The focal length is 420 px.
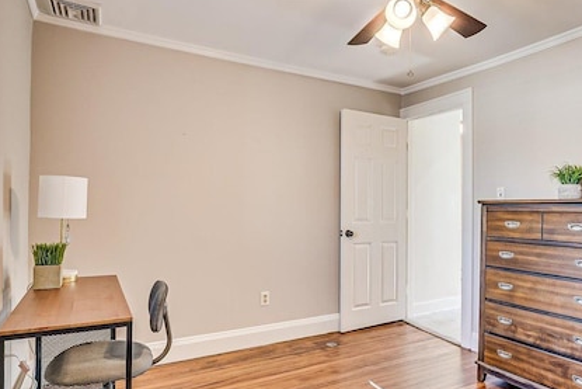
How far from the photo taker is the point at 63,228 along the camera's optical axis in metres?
2.82

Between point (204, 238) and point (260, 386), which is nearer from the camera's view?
point (260, 386)

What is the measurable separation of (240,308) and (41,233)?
1.50m

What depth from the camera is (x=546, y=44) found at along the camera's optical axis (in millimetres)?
2861

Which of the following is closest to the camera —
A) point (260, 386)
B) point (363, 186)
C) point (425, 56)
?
point (260, 386)

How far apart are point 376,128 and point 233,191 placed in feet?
5.08

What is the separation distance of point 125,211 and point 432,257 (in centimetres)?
318

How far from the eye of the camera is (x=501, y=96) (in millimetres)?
3227

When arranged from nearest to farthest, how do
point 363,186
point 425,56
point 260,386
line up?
point 260,386
point 425,56
point 363,186

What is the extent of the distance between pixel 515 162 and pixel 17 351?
3.47 m

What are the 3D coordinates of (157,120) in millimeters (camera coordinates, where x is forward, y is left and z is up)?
(3360, 976, 555)

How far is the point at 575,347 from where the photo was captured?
84.3 inches

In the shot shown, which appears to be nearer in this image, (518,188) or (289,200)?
(518,188)

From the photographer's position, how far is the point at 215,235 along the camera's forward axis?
3.52 meters

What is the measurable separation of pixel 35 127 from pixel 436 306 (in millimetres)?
4046

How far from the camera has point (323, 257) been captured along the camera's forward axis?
3945 mm

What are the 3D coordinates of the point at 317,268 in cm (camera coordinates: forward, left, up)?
(392, -26, -70)

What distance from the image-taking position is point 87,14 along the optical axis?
297 centimetres

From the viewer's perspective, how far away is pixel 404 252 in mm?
4240

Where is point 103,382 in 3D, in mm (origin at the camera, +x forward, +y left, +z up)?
(1888, 779, -797)

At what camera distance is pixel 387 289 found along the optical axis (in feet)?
13.6

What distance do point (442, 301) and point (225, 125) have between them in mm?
3091
